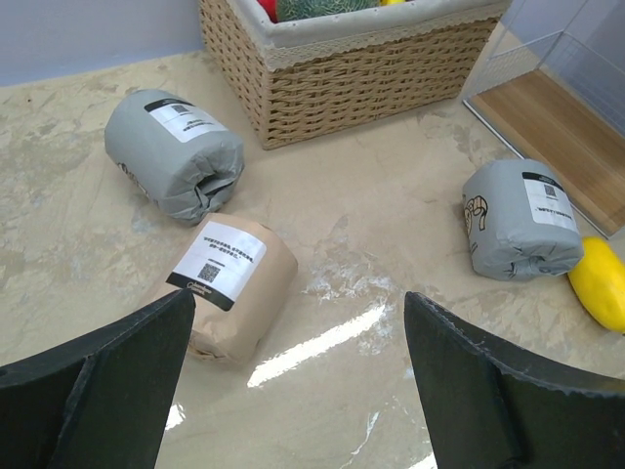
Operator: To slide the yellow mango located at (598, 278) toward the tan roll located at (237, 268), which way should I push it, right or left, from the camera's view?
Robot: Left
Operator: If the photo were rotated 90 degrees clockwise, which would be further right: the yellow mango or the grey roll located at (172, 149)?
Robot: The grey roll
Operator: If the yellow mango slid into the grey roll located at (172, 149), which way would the grey roll located at (172, 149) get knocked from the camera's view, right or left?
Robot: Left
Operator: If y counts upward from the bottom of the image, does min(y of the grey roll located at (172, 149), y of the tan roll located at (237, 268)) equal the y of the grey roll located at (172, 149)?
Robot: No
